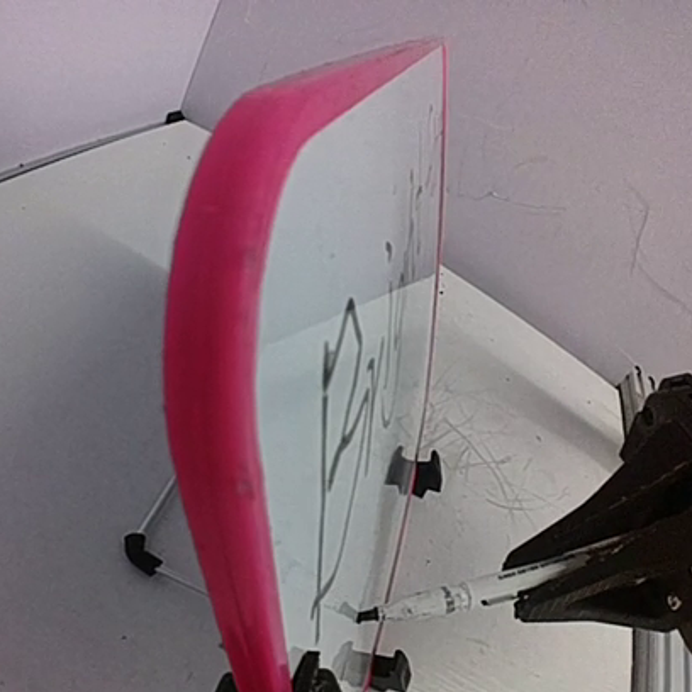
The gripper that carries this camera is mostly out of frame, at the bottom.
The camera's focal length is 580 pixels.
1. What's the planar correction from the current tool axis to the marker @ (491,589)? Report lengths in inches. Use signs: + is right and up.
[2.5, -1.5]
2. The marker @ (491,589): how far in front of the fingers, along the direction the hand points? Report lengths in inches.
2.4
